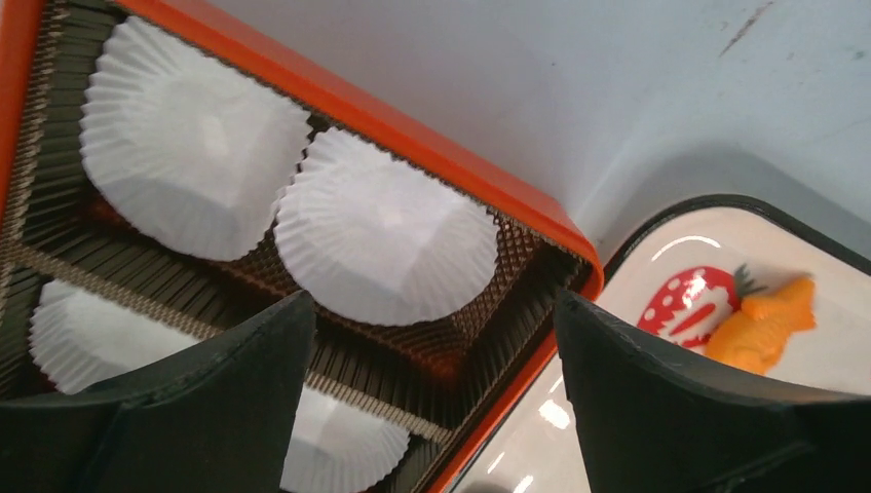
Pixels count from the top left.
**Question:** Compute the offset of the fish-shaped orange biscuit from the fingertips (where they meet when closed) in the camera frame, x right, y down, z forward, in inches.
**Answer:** (5.8, 1.0, 2.2)

